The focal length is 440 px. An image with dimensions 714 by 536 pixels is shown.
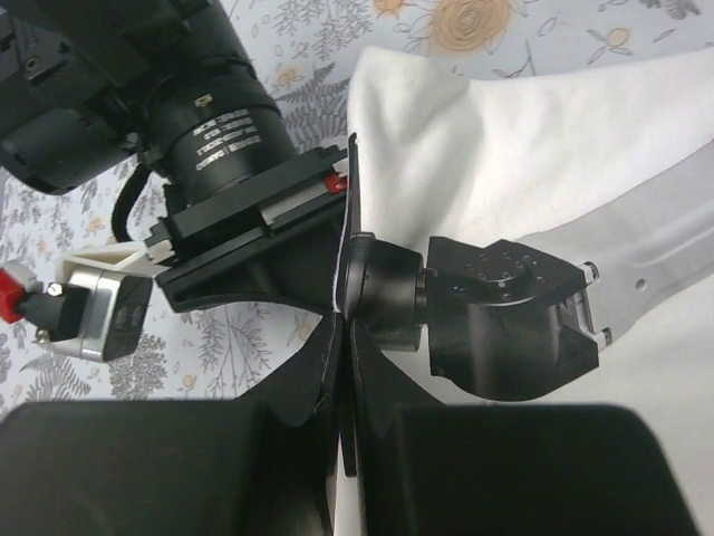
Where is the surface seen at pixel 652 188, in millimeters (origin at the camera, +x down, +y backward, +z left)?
(-33, -169, -119)

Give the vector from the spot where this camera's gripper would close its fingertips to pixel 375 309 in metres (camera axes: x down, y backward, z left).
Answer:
(-0.005, -0.002, -0.011)

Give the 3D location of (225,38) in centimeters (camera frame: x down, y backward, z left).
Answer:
(-10.3, -19.2, 5.4)

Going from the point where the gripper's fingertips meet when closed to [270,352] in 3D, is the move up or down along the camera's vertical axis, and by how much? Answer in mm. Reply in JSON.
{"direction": "down", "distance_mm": 31}

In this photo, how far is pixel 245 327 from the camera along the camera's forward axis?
278 mm

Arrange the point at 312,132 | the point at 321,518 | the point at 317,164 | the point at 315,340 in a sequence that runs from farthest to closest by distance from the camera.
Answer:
the point at 312,132 → the point at 317,164 → the point at 315,340 → the point at 321,518

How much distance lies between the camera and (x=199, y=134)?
17.8 centimetres

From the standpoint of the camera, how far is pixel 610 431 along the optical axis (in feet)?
0.105

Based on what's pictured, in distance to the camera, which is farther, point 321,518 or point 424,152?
point 424,152

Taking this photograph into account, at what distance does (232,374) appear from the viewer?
0.277 meters

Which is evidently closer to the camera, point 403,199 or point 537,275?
point 537,275

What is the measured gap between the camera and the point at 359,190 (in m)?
0.167

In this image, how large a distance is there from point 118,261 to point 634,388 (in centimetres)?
21.7

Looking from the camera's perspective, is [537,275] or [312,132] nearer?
[537,275]

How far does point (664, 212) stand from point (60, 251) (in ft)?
1.417

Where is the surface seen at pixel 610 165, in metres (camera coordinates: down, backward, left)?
(-0.044, -0.180, -0.109)

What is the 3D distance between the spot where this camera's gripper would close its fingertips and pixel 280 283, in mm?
45

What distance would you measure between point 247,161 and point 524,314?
12.1 cm

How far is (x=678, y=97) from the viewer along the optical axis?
0.175 meters

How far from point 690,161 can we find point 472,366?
0.386 feet

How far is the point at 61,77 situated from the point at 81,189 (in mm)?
241

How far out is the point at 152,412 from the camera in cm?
3.3

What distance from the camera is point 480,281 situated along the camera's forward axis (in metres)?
0.155

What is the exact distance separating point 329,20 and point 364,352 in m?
0.260

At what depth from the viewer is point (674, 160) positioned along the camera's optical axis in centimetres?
17.2

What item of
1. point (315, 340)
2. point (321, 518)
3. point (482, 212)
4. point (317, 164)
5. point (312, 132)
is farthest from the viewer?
point (312, 132)

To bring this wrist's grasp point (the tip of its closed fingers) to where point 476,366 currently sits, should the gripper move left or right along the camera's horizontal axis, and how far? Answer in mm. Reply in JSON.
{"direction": "right", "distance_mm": 46}
